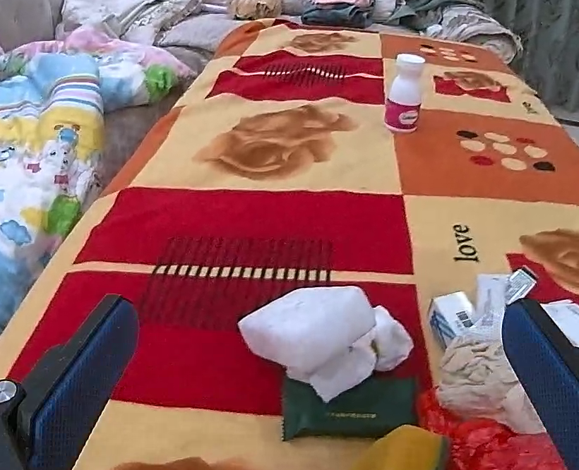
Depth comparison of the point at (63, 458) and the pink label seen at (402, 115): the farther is the pink label seen at (402, 115).
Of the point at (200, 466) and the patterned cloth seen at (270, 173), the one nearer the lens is the point at (200, 466).
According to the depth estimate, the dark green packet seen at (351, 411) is 25.8 cm from the camera.
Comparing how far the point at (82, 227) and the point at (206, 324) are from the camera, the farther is the point at (82, 227).
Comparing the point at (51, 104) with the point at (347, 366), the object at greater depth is the point at (51, 104).
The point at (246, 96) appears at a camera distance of 65.6 cm.
